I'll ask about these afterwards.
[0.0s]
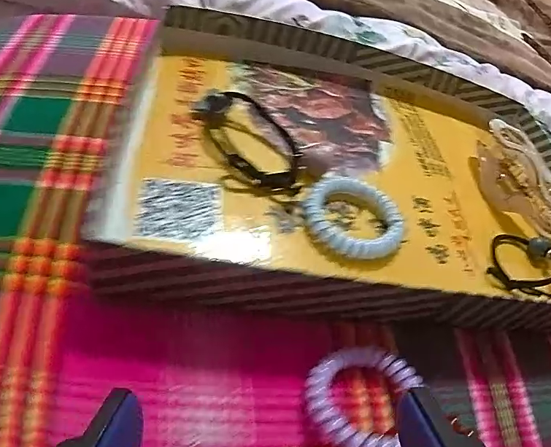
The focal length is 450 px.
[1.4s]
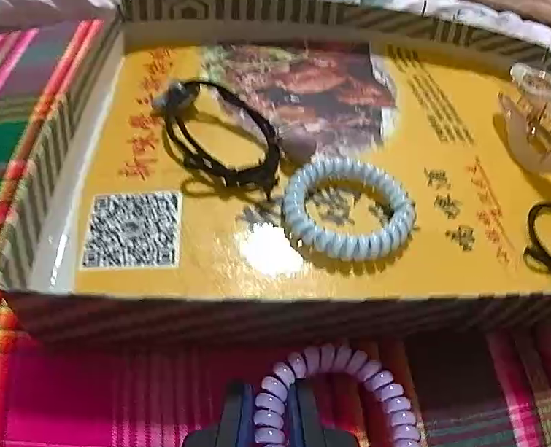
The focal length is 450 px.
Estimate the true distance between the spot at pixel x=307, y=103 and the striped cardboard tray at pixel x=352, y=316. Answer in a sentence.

They're about 143 mm apart.

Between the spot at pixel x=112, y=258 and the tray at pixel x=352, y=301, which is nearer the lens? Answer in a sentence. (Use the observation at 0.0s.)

I'd say the spot at pixel x=112, y=258.

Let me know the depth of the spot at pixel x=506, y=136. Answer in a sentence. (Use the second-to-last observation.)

It's 303 mm away.

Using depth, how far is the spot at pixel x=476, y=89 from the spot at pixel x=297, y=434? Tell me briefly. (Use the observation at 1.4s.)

Somewhere around 277 mm.

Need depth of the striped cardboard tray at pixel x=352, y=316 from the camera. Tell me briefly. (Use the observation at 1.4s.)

Depth: 132 mm.

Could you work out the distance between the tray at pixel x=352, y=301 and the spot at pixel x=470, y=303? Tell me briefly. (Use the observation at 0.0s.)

About 56 mm, straight-line.

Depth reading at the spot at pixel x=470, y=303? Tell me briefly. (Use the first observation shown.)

About 185 mm from the camera.

